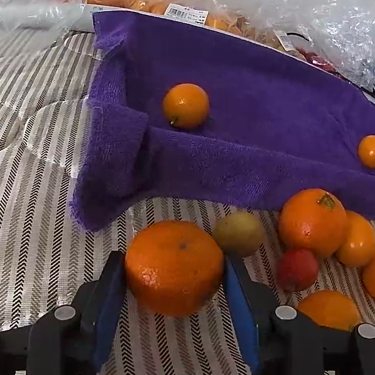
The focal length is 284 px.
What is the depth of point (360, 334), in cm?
6.2
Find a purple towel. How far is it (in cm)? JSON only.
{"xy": [248, 124], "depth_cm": 22.5}
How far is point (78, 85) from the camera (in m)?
0.209
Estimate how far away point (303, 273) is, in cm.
12.8
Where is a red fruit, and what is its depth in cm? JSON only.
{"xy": [296, 269], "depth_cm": 12.9}
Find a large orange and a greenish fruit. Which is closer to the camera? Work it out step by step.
Large orange: at (174, 267), depth ≈ 10.1 cm
Greenish fruit: at (238, 233), depth ≈ 13.4 cm
Depths: 10.1 < 13.4
Closer: large orange
